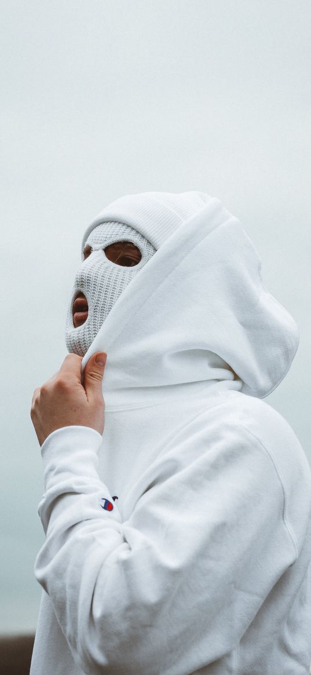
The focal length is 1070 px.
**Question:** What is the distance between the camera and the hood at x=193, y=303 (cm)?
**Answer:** ~145 cm

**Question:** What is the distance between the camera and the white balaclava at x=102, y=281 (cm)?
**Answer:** ~150 cm

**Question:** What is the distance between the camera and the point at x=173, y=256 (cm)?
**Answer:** ~147 cm

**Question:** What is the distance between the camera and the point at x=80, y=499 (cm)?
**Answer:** ~126 cm

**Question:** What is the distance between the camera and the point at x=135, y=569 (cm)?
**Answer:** ~119 cm

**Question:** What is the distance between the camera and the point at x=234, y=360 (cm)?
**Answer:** ~147 cm

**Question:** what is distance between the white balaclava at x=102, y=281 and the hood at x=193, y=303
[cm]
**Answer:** ~14 cm

